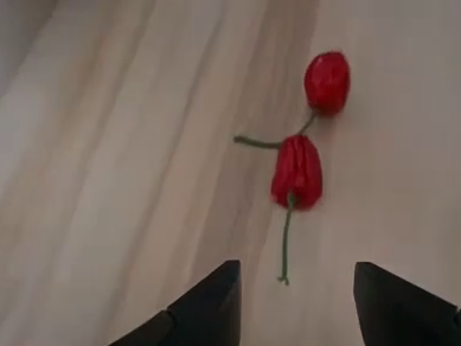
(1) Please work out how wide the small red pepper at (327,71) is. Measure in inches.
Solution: 0.7
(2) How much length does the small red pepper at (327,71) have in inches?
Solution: 1.0
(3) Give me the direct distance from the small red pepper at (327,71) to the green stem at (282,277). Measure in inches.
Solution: 3.5
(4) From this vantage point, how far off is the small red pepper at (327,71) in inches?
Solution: 6.4
